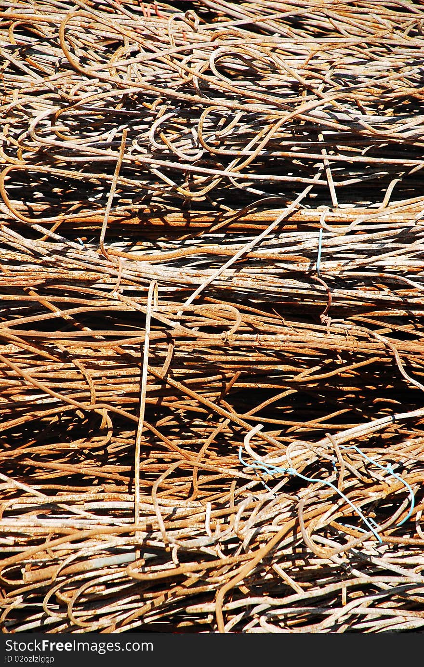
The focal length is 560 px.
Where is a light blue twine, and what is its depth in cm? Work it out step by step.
Location: (332, 486)
Edges: (238, 457), (413, 505)
Apparent size = sqrt((413 - 238)^2 + (505 - 457)^2) = 181 px
True size: about 25.7 cm
Distance = focal length * true size / apparent size = 560 * 25.7 / 181 = 79.5 cm
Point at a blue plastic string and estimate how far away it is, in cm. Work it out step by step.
Location: (309, 479)
Edges: (240, 450), (377, 526)
Apparent size = sqrt((377 - 240)^2 + (526 - 450)^2) = 157 px
True size: about 22.2 cm
Distance = focal length * true size / apparent size = 560 * 22.2 / 157 = 79.2 cm
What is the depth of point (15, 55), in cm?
90.4
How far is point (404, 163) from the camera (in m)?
0.85
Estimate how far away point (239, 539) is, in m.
0.78
